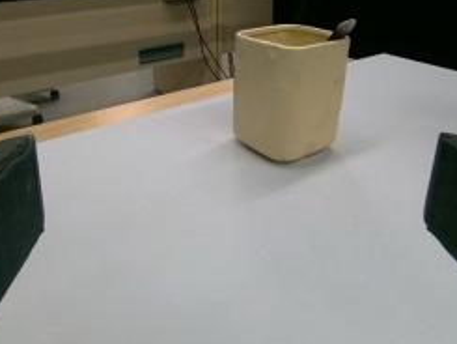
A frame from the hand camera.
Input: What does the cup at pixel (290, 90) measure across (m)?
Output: 0.10 m
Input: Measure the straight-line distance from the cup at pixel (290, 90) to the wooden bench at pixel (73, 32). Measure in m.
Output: 1.26 m
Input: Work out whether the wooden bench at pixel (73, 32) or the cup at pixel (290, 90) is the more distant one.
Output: the wooden bench
